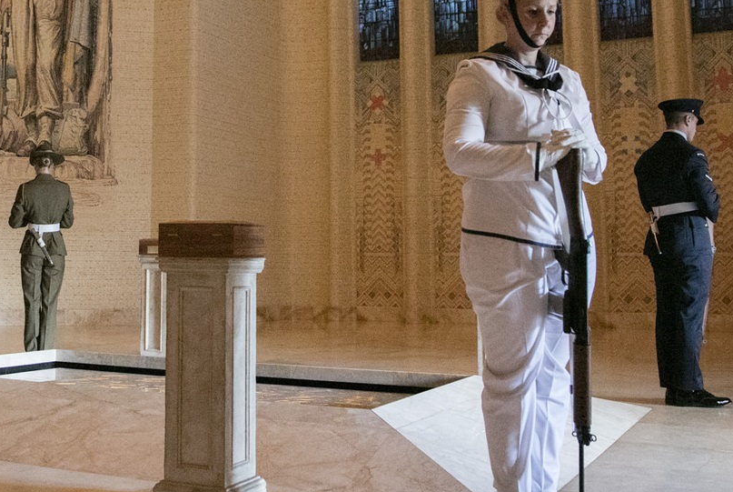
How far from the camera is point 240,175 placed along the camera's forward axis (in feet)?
39.5

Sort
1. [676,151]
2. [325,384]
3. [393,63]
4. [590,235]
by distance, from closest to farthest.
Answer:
[590,235] < [676,151] < [325,384] < [393,63]

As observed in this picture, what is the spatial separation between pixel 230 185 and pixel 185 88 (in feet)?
5.13

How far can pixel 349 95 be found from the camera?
41.1 feet

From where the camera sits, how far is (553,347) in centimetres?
256

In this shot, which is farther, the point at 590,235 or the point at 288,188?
the point at 288,188

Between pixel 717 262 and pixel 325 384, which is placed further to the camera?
pixel 717 262

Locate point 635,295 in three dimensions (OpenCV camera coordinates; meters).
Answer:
(3.79, 0.69, 10.88)

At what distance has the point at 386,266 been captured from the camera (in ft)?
40.5

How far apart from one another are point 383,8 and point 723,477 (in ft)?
35.3

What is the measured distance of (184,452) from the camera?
9.57 feet

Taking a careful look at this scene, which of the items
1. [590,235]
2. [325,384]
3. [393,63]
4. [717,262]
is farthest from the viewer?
[393,63]

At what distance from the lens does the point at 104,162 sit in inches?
457

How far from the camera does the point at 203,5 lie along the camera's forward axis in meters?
11.5

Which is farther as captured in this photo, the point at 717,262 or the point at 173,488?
the point at 717,262

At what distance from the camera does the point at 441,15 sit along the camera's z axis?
1240 centimetres

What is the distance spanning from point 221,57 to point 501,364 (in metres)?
10.1

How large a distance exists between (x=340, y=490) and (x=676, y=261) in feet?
9.47

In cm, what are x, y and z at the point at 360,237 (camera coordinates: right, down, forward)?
(-10, -13, 1247)

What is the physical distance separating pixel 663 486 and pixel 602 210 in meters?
8.26

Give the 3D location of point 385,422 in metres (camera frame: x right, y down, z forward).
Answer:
(0.08, 0.77, 3.40)

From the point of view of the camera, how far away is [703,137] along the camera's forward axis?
1060cm

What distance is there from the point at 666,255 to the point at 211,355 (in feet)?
10.6
